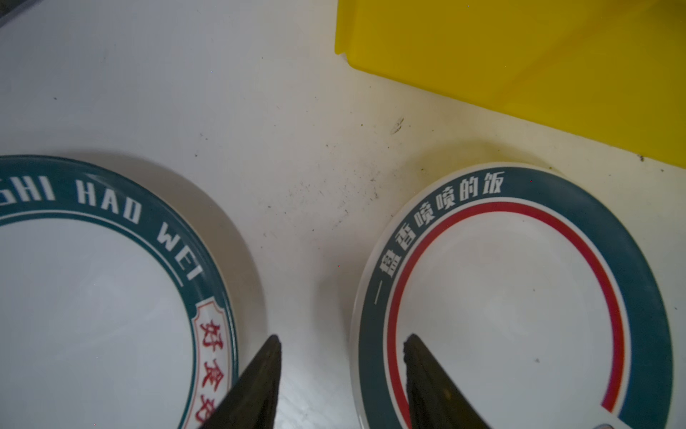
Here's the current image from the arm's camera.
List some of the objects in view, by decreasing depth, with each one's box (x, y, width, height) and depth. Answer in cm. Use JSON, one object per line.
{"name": "white plate", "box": [351, 164, 322, 265], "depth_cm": 14.7}
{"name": "white plate", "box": [0, 156, 238, 272], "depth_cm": 11.8}
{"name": "yellow plastic box", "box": [335, 0, 351, 167], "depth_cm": 11.3}

